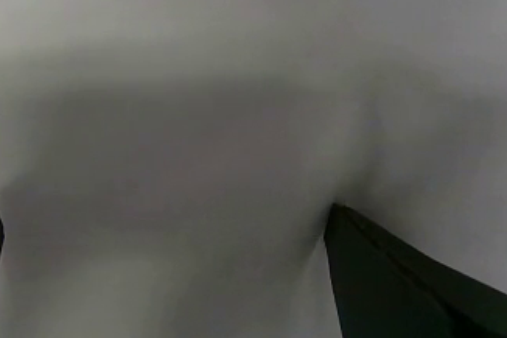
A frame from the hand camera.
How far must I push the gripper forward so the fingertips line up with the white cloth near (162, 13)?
Approx. 2.4 cm.

